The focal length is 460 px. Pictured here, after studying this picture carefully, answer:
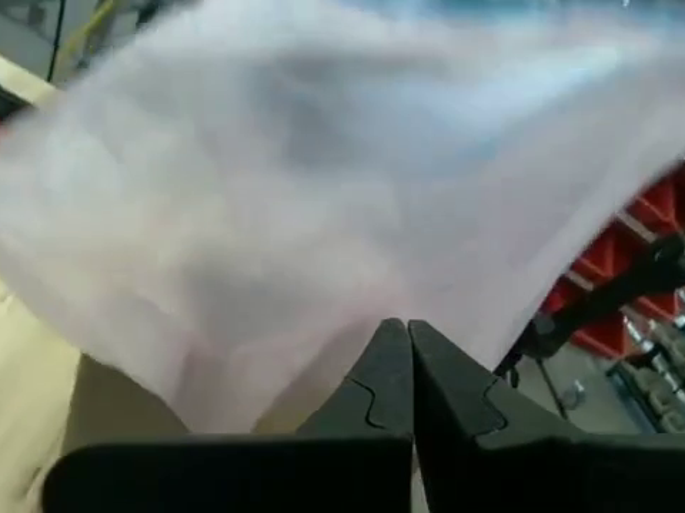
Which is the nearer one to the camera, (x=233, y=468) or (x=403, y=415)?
(x=233, y=468)

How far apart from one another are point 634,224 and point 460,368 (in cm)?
232.7

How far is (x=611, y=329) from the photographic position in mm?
2700

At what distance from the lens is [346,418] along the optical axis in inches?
2.39

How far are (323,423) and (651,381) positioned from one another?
391.0 cm

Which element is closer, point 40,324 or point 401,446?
point 401,446

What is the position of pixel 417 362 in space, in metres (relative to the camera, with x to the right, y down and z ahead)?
(0.014, 0.019, 0.084)

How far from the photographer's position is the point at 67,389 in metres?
0.445

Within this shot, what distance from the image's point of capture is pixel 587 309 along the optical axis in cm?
72.5

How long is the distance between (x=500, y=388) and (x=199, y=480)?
0.048 m

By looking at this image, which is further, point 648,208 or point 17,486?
point 648,208

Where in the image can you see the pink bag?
(337, 187)

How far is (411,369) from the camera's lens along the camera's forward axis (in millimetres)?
80

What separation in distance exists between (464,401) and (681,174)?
7.899 feet

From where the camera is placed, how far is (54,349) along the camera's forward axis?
0.466 metres

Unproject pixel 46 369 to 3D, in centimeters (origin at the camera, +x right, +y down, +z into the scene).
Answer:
(-27.9, 10.7, 44.8)

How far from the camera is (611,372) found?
11.117ft

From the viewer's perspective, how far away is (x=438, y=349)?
0.278 ft
